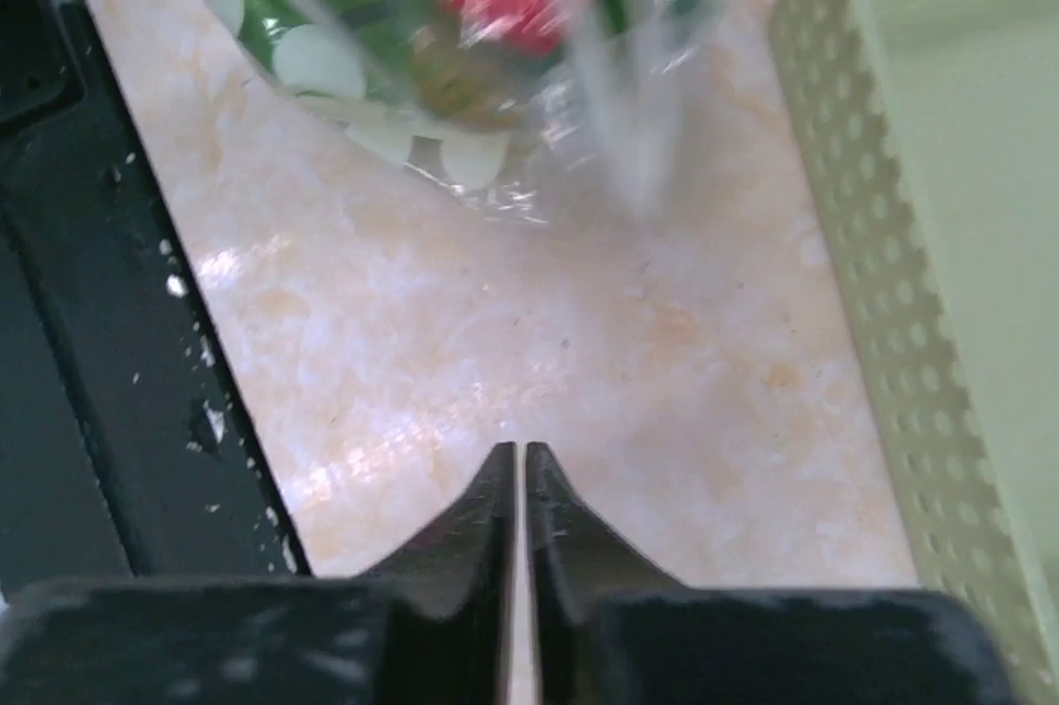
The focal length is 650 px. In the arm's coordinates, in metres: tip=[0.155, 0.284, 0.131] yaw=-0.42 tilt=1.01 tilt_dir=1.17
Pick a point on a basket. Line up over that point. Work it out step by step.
Basket: at (984, 109)
Going straight down, the gripper lands at: (536, 456)
Offset right in the picture ≈ 0.190 m
Offset up in the picture ≈ 0.146 m
Picture right, in the arm's axes = (cos(yaw), sin(yaw)) = (cos(-0.42), sin(-0.42)) = (0.913, -0.408)
Picture up, in the arm's axes = (-sin(yaw), cos(yaw)) = (0.408, 0.913)
Move = offset right · picture right + offset up · picture up = 0.190 · (0.913, -0.408) + 0.146 · (0.408, 0.913) = (0.233, 0.056) m
New position = tip + move = (0.155, 0.284) + (0.233, 0.056) = (0.388, 0.340) m
Length of the move = √(0.233² + 0.056²) = 0.240 m
Already lined up (within 0.02 m)? 0.240 ≥ 0.02, so no
